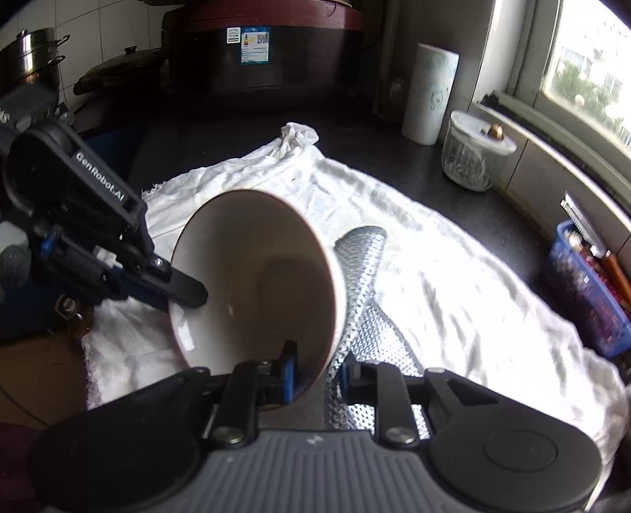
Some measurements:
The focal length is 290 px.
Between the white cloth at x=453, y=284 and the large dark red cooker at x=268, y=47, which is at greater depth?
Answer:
the large dark red cooker
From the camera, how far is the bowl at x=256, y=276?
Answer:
~15.1 cm
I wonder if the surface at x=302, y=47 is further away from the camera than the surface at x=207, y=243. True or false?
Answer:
true
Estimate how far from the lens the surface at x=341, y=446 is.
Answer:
~5.0 cm
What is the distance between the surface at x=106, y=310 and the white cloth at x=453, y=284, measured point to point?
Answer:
~29.7 cm
